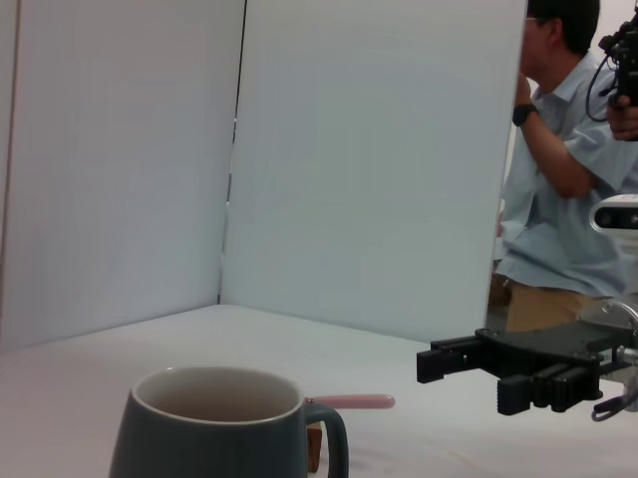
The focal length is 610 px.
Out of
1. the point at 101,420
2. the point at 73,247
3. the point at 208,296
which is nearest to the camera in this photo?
the point at 101,420

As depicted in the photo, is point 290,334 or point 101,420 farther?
point 290,334

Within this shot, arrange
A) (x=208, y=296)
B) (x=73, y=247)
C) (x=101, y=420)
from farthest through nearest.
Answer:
(x=208, y=296), (x=73, y=247), (x=101, y=420)

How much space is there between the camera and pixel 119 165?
2.240ft

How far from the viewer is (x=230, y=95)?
34.95 inches

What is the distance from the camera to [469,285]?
817 mm

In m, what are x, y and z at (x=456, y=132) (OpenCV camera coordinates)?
(0.191, -0.145, 0.811)

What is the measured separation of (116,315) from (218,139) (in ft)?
0.974

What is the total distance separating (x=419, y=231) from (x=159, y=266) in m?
0.350

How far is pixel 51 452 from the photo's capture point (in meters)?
0.402

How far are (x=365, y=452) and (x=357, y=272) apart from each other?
0.431m

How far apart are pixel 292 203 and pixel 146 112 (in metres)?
0.264

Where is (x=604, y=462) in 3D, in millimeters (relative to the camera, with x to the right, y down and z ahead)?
(235, 178, 492)

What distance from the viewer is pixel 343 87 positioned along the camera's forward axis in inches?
33.89

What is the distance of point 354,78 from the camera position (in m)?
0.854

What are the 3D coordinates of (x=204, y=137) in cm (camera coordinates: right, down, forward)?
(-14.8, -14.3, 83.9)

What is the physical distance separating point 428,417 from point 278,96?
0.533 meters

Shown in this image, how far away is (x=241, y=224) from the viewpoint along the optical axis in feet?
3.042

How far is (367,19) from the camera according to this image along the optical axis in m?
0.843

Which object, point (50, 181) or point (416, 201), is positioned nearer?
point (50, 181)

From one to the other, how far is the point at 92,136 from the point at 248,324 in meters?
0.322

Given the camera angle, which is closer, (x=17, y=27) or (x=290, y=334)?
(x=17, y=27)

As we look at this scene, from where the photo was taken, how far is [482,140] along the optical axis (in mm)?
801
